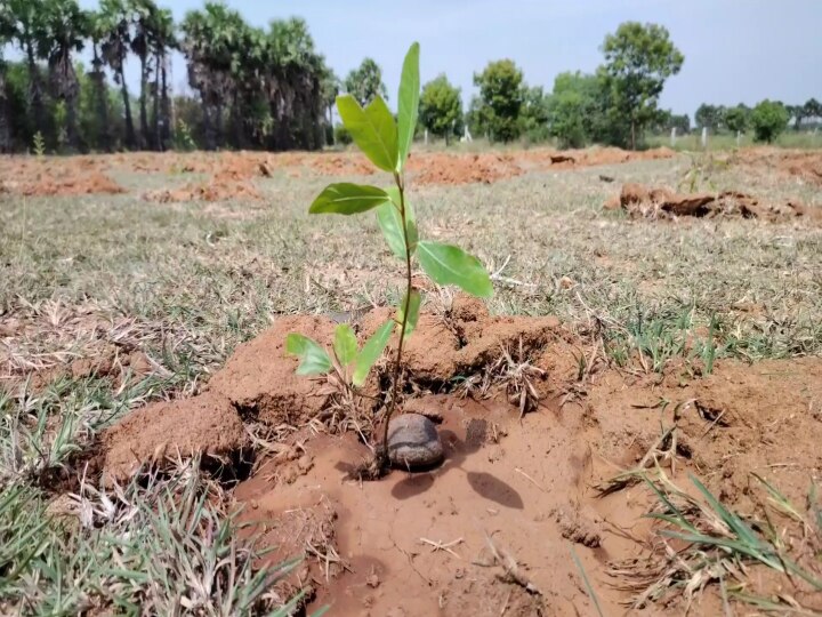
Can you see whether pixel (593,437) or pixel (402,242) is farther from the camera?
Pixel (593,437) is further away.

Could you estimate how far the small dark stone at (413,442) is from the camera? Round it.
78 centimetres.

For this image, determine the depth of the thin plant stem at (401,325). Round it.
It's about 76 centimetres away.

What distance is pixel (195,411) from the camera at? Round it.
I'd estimate 81 centimetres.

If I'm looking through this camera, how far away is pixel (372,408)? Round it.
I'd estimate 86 centimetres.

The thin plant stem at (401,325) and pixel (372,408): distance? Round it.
~14 centimetres

